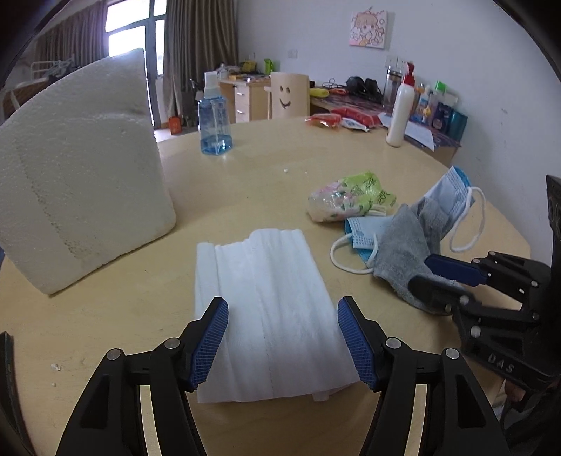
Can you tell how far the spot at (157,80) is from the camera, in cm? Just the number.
215.1
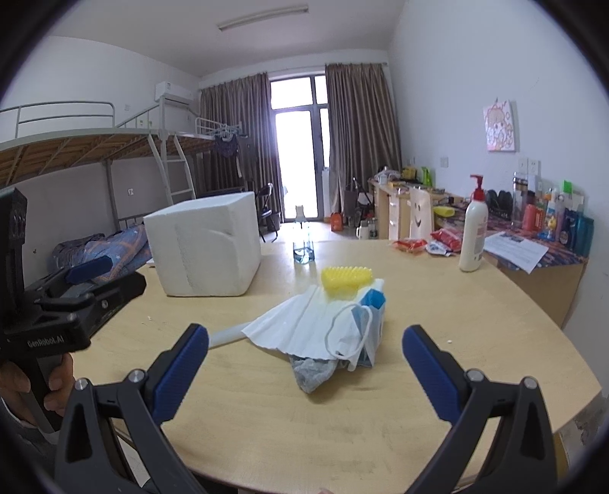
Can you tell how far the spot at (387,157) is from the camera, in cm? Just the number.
322.7
